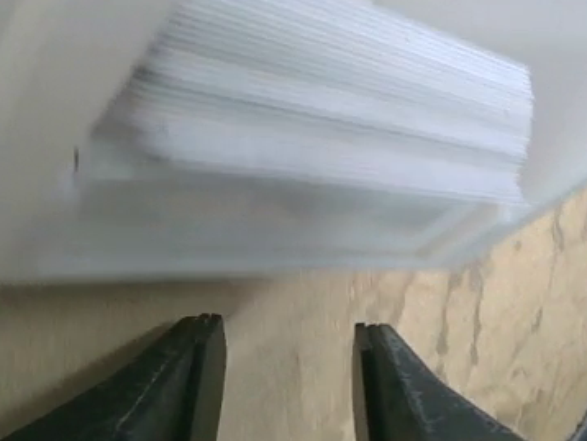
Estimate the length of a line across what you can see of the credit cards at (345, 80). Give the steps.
Real size: about 2.8 cm
Edge pixels: (305, 184), (374, 7)
Size in the image = sqrt((374 - 305)^2 + (184 - 7)^2) = 190 px
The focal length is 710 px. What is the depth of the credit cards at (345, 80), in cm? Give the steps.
Depth = focal length * real size / size in the image = 710 * 2.8 / 190 = 10.5 cm
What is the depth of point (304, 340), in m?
0.18
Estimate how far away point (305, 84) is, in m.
0.10
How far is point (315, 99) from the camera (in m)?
0.10
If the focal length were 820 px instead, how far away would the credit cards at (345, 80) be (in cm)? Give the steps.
Depth = focal length * real size / size in the image = 820 * 2.8 / 190 = 12.1 cm
